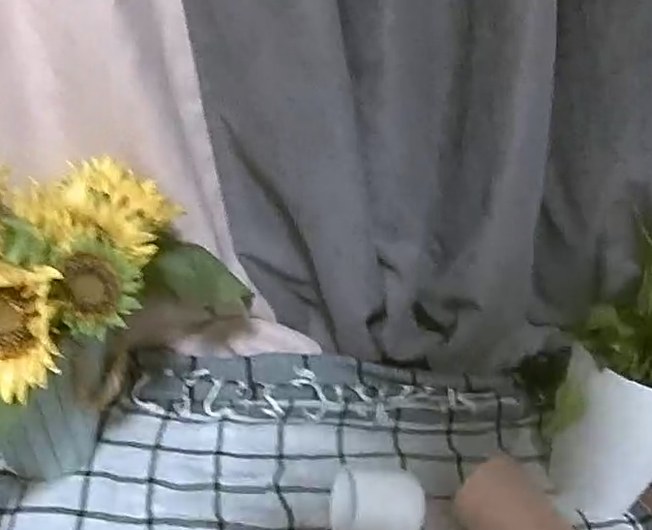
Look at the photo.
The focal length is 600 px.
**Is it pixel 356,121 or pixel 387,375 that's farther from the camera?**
pixel 387,375

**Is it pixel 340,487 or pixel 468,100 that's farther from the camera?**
pixel 468,100

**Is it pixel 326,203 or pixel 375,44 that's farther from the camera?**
pixel 326,203

